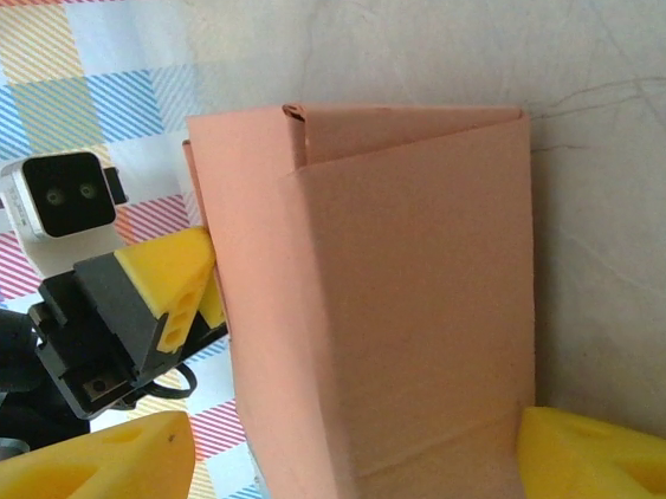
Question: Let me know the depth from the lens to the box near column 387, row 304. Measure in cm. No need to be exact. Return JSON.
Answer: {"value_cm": 8}

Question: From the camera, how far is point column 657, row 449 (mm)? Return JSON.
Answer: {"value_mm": 69}

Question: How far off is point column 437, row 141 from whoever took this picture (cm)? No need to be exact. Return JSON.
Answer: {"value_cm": 7}

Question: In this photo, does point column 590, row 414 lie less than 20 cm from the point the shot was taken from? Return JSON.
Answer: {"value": true}

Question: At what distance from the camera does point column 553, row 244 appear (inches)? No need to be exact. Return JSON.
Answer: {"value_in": 3}

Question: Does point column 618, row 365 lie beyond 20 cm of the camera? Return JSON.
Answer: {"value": false}

